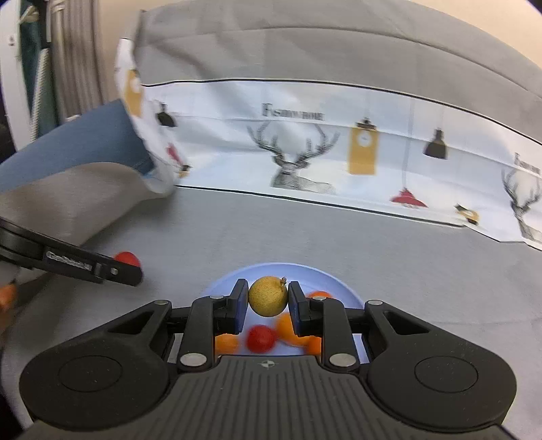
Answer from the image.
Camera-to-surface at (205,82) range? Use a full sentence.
The picture puts the surface at (205,82) at a depth of 18.9 inches.

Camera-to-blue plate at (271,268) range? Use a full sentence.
The picture puts the blue plate at (271,268) at a depth of 12.0 inches.

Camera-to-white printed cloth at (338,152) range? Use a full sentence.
The picture puts the white printed cloth at (338,152) at a depth of 20.1 inches.

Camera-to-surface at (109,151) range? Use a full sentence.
The picture puts the surface at (109,151) at a depth of 15.4 inches.

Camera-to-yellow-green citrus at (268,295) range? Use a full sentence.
The picture puts the yellow-green citrus at (268,295) at a depth of 4.9 inches.

